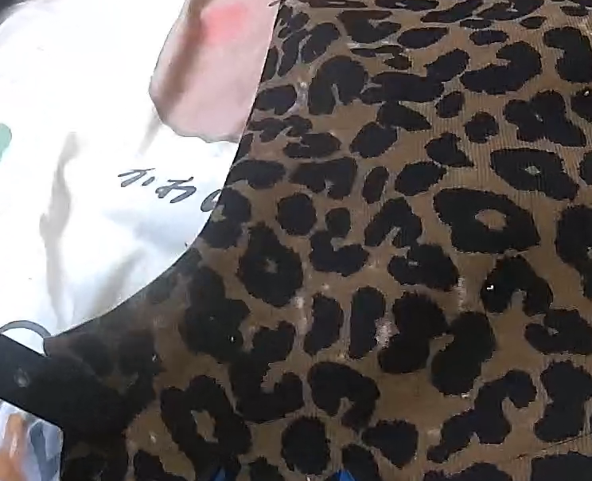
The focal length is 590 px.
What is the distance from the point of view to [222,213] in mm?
219

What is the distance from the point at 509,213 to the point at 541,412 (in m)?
0.061

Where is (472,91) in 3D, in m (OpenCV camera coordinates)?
(0.066, -0.057, 0.208)

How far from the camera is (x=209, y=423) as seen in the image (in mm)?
174

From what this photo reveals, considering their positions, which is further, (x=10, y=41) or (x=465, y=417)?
(x=10, y=41)

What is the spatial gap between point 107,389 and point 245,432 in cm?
5.1

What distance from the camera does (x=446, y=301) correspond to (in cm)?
16.8

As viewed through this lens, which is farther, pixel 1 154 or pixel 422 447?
pixel 1 154

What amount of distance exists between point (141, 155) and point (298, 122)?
0.099m

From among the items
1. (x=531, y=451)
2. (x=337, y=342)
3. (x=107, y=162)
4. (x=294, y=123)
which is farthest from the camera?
(x=107, y=162)

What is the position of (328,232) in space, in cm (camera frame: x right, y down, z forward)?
(1.1, -0.3, 20.3)

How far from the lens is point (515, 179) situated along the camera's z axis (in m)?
0.175

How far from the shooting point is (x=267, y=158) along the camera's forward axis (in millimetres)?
234

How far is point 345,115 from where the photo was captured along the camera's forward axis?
0.224 meters

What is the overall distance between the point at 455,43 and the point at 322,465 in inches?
6.67

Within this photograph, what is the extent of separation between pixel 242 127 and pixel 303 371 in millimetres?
144

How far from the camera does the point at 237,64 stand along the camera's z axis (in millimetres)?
311

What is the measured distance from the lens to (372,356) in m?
0.166

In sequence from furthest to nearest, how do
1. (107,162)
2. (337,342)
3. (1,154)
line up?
(1,154) > (107,162) > (337,342)

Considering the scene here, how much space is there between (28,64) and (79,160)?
0.580 ft

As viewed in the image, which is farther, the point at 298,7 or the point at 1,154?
the point at 1,154

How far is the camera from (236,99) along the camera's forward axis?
11.54 inches

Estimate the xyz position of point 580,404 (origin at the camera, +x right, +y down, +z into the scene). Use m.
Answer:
(0.080, 0.043, 0.144)
